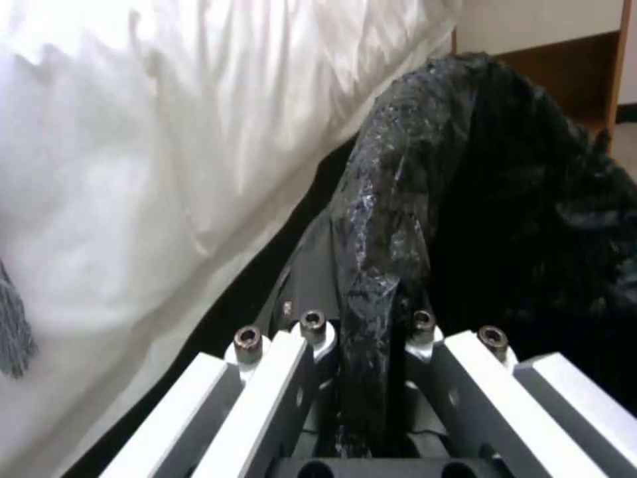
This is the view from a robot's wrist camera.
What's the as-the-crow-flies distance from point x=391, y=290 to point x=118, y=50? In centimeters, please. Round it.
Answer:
Just about 26 centimetres.
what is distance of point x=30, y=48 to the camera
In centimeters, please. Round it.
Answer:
Looks like 21 centimetres.
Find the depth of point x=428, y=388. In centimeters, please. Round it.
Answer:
The depth is 9 centimetres.
